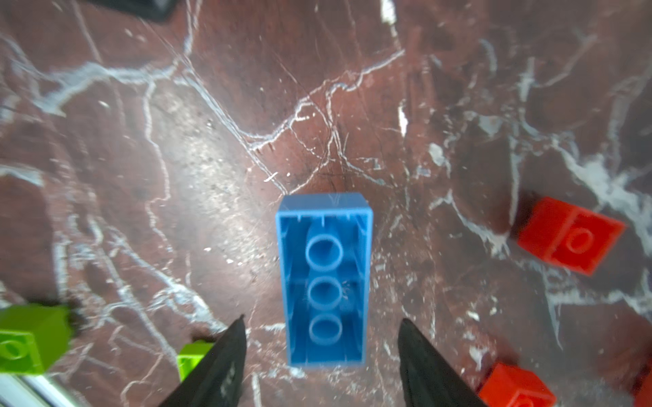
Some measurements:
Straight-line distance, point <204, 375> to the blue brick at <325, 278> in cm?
4.4 cm
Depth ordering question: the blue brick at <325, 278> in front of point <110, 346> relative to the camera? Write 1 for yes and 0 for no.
1
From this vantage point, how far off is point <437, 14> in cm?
11.3 cm
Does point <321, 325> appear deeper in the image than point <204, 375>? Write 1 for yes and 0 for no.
1
